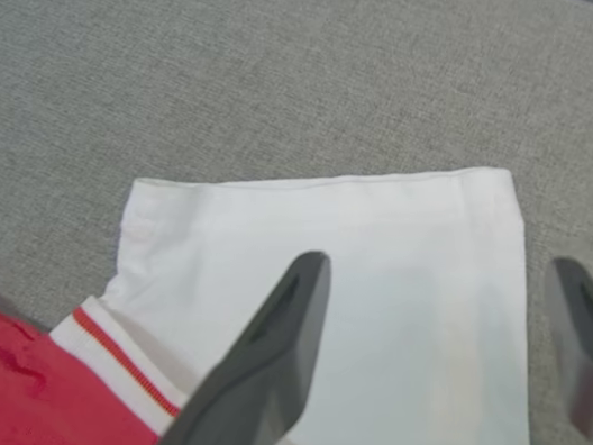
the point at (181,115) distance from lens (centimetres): 21.9
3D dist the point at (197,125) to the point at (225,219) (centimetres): 4.0
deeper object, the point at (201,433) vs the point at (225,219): point at (225,219)
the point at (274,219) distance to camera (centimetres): 19.5
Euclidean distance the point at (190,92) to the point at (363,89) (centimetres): 6.4
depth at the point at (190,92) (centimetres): 22.1
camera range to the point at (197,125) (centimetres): 21.5
